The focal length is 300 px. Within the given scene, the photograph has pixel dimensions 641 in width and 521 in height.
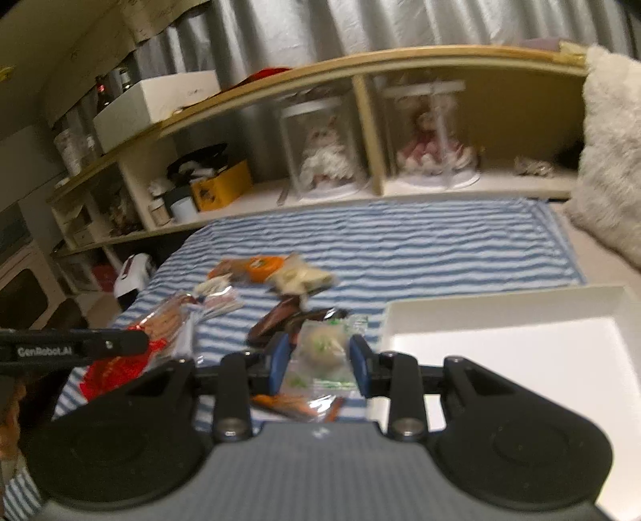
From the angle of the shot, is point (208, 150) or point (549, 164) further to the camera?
point (208, 150)

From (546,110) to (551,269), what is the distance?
1.903 ft

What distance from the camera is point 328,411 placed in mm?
279

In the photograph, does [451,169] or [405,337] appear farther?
[451,169]

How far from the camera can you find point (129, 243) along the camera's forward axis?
0.960 metres

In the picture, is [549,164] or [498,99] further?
[498,99]

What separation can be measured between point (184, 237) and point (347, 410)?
2.500ft

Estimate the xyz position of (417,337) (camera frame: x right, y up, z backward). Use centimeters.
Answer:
(11.6, -7.9, -34.1)

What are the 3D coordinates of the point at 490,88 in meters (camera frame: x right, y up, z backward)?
(0.455, 0.491, -0.589)

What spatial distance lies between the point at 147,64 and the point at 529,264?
131.9 centimetres

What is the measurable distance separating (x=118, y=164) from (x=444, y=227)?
0.907 m

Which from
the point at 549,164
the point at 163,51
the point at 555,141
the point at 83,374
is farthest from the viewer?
the point at 163,51

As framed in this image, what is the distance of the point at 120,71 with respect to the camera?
69.9 centimetres

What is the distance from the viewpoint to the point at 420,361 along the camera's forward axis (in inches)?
12.35

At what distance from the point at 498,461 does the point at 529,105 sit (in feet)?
2.977

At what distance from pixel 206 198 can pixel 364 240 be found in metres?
0.529

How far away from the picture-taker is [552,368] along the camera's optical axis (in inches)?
9.60

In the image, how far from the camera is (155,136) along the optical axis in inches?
25.02

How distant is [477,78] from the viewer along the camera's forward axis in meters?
0.586

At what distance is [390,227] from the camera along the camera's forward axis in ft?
1.708

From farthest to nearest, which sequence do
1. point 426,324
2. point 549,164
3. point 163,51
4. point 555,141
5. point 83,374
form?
1. point 163,51
2. point 555,141
3. point 549,164
4. point 83,374
5. point 426,324

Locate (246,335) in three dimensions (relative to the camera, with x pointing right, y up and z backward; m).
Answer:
(-0.104, -0.088, -0.400)

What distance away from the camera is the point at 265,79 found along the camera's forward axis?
0.499 metres
